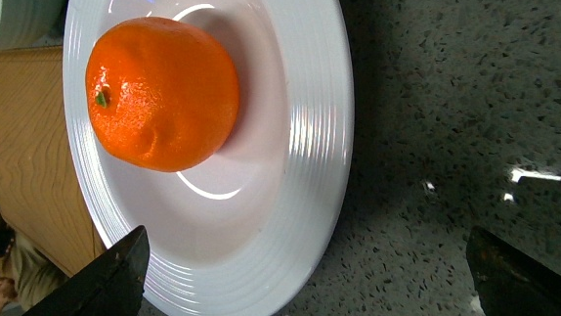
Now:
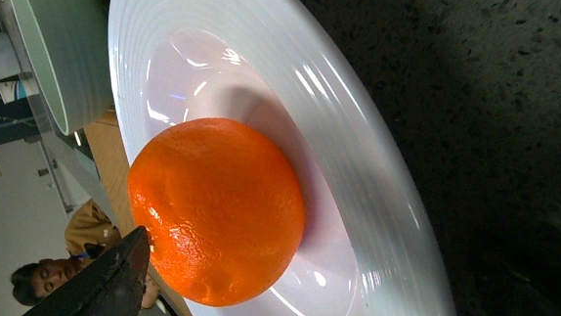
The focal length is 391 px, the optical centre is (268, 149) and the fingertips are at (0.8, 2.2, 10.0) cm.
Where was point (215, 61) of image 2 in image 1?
out of view
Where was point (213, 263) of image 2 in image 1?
[168, 109]
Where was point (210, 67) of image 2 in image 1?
out of view
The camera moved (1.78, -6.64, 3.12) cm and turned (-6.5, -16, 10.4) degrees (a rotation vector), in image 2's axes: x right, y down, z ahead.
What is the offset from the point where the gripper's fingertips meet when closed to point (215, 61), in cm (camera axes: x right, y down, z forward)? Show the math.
Match in image 1: out of view, so can't triangulate
Depth by eye ~ 16.0 cm
Right of the camera = (x - centre x) * depth / focal length = (215 - 268) * 16.0 / 391 = -2.2 cm
Down from the camera = (y - centre y) * depth / focal length = (61 - 149) * 16.0 / 391 = -3.6 cm
From the fingertips = (right, down, depth) - fingertips = (-2.2, -3.6, 16.0) - (0.8, 2.2, 10.0) = (-3.0, -5.8, 6.0) cm
Between the fingers? no
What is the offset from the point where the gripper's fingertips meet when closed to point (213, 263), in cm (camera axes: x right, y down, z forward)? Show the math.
Match in image 1: (168, 109)
Lens distortion: small
Corrected for the turn = (168, 109) rotated by (6.5, 16, -10.4) degrees = (269, 74)
Shift in y = 74 - 263 = -189 px
Pixels from centre = 74 - 149 = -75 px
Depth = (focal length * move down - pixels from centre * move ahead) / shift = (391 * (-6.64) - (-75) * 3.12) / (-189) = (-2596.24 - (-234)) / (-189) = -2362.24 / (-189) = 12.5 cm
Right of the camera = (x - centre x) * depth / focal length = (213 - 268) * 12.5 / 391 = -1.8 cm
Down from the camera = (y - centre y) * depth / focal length = (263 - 149) * 12.5 / 391 = 3.6 cm
From the fingertips = (right, down, depth) - fingertips = (-1.8, 3.6, 12.5) - (0.8, 2.2, 10.0) = (-2.6, 1.4, 2.5) cm
Between the fingers? no
